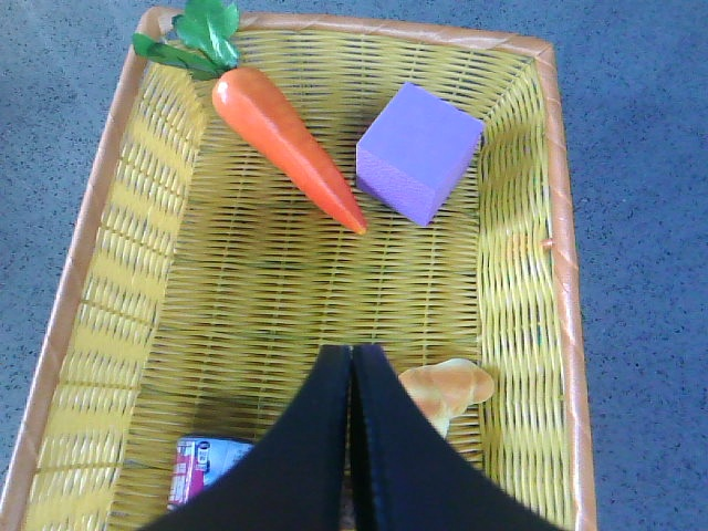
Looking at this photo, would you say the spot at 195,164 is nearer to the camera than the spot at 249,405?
No.
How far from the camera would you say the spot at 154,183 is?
Estimated at 36.2 cm.
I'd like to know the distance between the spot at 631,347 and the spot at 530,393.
That's roughly 10.6 cm.
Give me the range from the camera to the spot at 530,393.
That's 31.9 cm.
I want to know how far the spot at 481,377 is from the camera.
It's 33.5 cm away.
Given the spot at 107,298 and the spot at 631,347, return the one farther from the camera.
I'd go with the spot at 631,347.
